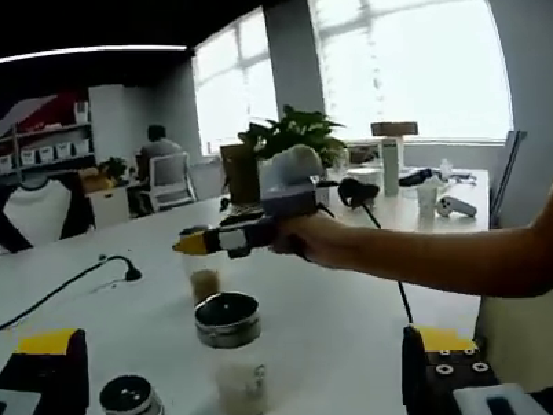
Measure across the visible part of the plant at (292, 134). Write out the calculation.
Real size ≈ 33.7 cm
Edge pixels: (247, 129), (340, 140)
Size in pixels = √((340 − 247)² + (140 − 129)²) = 94 px
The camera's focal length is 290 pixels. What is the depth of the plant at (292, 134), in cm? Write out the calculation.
Distance = focal length × real size ÷ size in pixels = 290 × 33.7 ÷ 94 = 104.0 cm
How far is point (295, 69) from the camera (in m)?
2.744
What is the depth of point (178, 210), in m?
1.250
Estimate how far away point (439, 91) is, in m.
1.786
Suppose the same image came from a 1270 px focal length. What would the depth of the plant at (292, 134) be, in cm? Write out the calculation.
Distance = focal length × real size ÷ size in pixels = 1270 × 33.7 ÷ 94 = 455.3 cm
